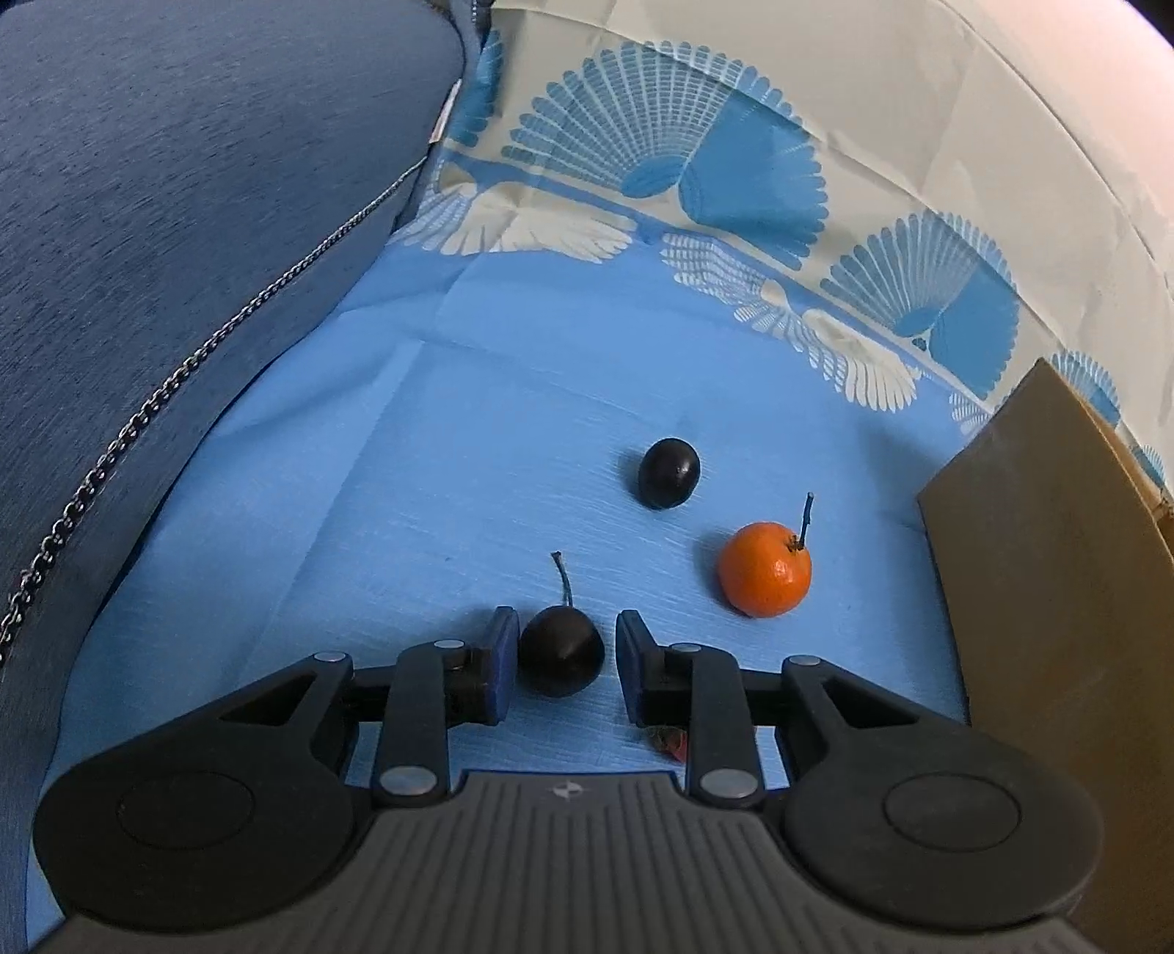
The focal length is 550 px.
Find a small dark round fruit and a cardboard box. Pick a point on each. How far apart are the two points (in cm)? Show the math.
Small dark round fruit: pixel (670, 468), depth ≈ 21.9 cm
Cardboard box: pixel (1025, 555), depth ≈ 21.2 cm
Gap in the image plane ≈ 20.3 cm
Depth gap = 21.9 - 21.2 = 0.7 cm
Distance = √(gap in the image plane² + depth gap²) = √(20.3² + 0.7²) = 20.3 cm
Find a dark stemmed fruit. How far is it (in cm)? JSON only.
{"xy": [560, 647], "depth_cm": 13.9}
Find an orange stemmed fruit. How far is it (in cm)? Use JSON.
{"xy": [764, 564], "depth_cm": 19.6}
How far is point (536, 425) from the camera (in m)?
0.237
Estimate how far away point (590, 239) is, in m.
0.395
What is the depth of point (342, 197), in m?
0.223
